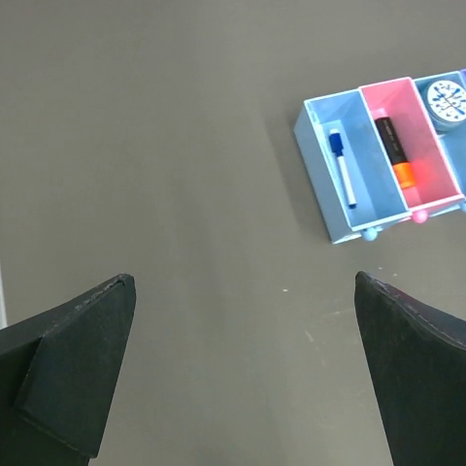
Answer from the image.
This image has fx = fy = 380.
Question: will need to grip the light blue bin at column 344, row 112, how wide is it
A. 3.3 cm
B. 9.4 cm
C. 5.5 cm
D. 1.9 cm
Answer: B

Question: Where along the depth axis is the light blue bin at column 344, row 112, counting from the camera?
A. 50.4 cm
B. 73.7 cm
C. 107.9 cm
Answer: A

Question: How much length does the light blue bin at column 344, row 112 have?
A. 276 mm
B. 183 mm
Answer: B

